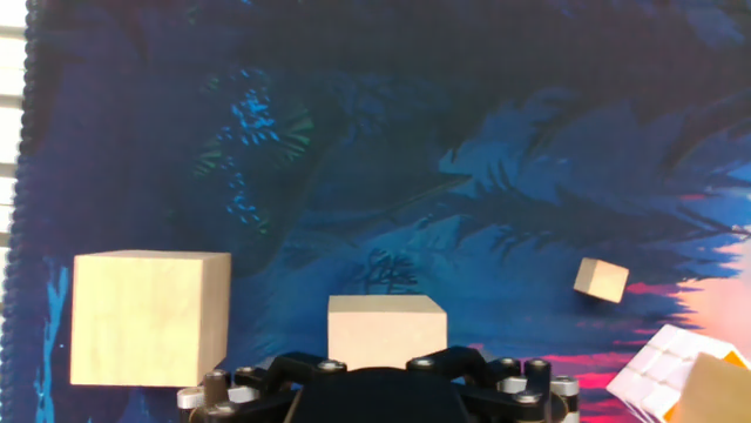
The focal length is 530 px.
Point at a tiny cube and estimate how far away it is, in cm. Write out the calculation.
Location: (601, 277)
Edge pixels: (596, 296), (606, 262)
Size in the image = sqrt((606 - 596)**2 + (296 - 262)**2) = 35 px
True size ~ 2.0 cm
Distance from the camera = focal length * true size / size in the image = 530 * 2.0 / 35 = 30.3 cm
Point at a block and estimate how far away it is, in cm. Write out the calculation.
Location: (149, 294)
Edge pixels: (73, 316), (227, 321)
Size in the image = sqrt((227 - 73)**2 + (321 - 316)**2) = 154 px
True size ~ 7.6 cm
Distance from the camera = focal length * true size / size in the image = 530 * 7.6 / 154 = 26.2 cm
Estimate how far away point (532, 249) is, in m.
0.327
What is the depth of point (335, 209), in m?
0.320
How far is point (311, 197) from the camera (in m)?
0.319
